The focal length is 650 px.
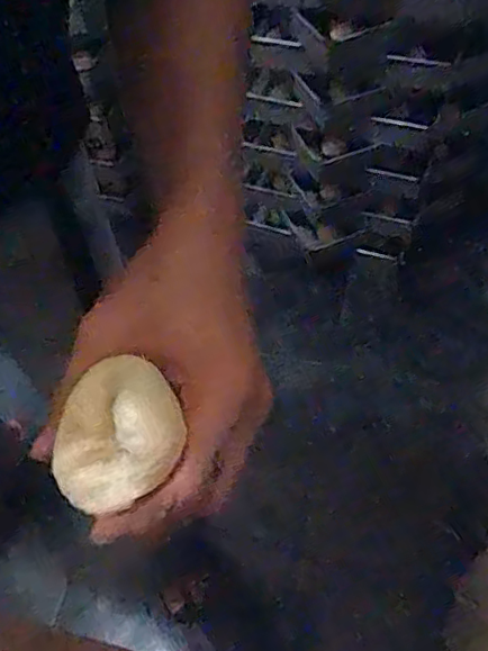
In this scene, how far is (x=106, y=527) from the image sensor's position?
27.2cm

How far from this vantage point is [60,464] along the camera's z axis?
0.28 m

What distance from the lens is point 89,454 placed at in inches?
10.90

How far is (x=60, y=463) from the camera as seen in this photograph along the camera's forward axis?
11.10 inches

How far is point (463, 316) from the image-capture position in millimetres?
1496

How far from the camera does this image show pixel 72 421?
279mm

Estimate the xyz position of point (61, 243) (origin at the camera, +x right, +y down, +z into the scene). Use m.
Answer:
(-0.140, -0.063, 0.506)

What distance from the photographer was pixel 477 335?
147.1 centimetres

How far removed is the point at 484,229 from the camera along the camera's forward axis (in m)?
1.59

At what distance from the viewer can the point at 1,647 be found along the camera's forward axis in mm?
440

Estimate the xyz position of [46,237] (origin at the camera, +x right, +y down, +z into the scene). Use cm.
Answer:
(-15.3, -6.8, 51.3)

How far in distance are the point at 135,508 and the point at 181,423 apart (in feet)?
0.13

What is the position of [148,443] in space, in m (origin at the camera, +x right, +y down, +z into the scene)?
(-0.037, 0.046, 0.257)
